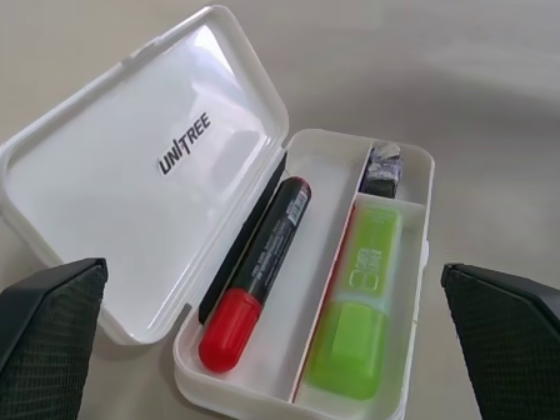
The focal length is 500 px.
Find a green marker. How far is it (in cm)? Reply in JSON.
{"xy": [348, 348], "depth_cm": 18.0}
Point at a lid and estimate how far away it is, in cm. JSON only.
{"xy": [141, 175], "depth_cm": 20.7}
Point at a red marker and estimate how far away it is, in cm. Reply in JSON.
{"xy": [234, 320], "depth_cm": 19.2}
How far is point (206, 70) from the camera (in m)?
0.26
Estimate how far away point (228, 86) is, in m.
0.27
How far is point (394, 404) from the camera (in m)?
0.17
